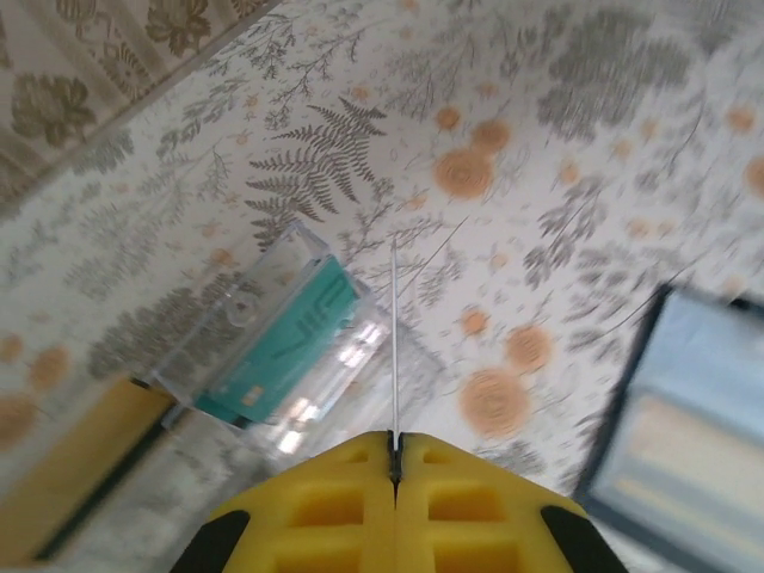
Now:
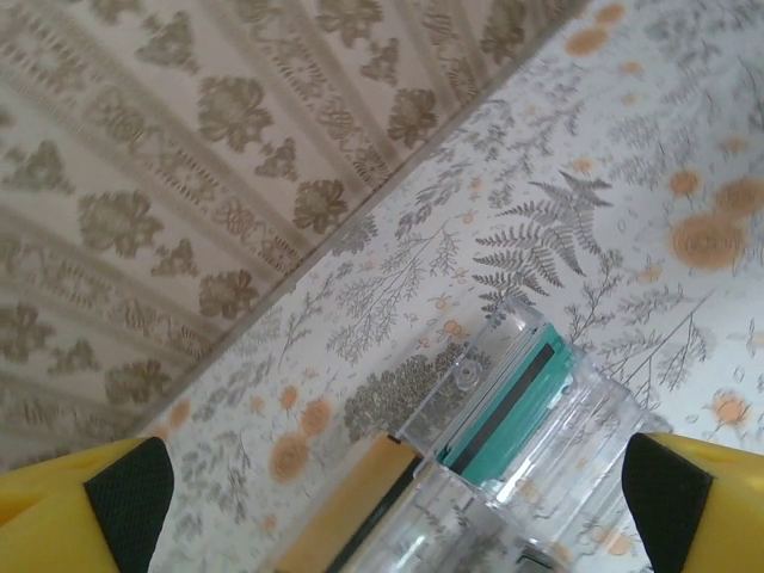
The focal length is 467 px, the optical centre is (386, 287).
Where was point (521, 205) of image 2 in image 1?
[298, 129]
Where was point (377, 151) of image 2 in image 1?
[133, 51]
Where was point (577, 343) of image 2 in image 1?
[348, 268]
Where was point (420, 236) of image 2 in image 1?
[187, 157]
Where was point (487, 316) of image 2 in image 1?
[260, 244]
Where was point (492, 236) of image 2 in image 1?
[267, 160]
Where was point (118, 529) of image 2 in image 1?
on the gripper
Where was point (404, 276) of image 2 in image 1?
[166, 200]
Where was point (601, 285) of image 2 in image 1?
[372, 212]
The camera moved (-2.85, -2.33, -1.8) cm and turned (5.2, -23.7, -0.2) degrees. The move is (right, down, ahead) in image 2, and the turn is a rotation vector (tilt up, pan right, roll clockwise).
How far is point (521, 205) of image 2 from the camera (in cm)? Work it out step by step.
In image 1: (298, 129)
Lens distortion: small
Corrected for the turn = (298, 129) rotated by (-5.2, 23.7, 0.2) degrees = (494, 174)
Parallax in y = 174 - 205 = -31 px
Pixels from centre = 174 - 287 = -113 px
Depth = (focal length * move down - pixels from centre * move ahead) / parallax = (467 * (-2.33) - (-113) * (-1.8)) / (-31) = (-1088.11 - 203.4) / (-31) = -1291.51 / (-31) = 41.7 cm
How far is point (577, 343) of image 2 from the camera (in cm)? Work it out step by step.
In image 1: (348, 268)
Lens distortion: small
Corrected for the turn = (348, 268) rotated by (-5.2, 23.7, 0.2) degrees = (547, 311)
Parallax in y = 311 - 343 = -32 px
Pixels from centre = 311 - 287 = 24 px
Depth = (focal length * move down - pixels from centre * move ahead) / parallax = (467 * (-2.33) - 24 * (-1.8)) / (-32) = (-1088.11 - (-43.2)) / (-32) = -1044.91 / (-32) = 32.7 cm
